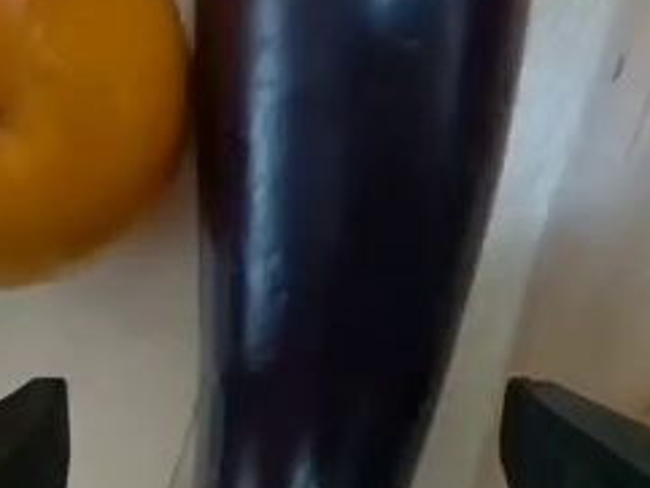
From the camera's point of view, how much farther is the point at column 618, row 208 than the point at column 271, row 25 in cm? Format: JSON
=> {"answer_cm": 3.8}
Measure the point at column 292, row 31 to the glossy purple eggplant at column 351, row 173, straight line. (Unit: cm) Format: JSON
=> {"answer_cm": 1.8}
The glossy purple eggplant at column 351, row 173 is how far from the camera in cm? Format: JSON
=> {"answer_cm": 10.3}
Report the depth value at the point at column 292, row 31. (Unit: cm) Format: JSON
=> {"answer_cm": 10.2}
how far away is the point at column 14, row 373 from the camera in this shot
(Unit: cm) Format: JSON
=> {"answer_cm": 14.3}
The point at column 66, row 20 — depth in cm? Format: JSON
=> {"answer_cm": 9.8}
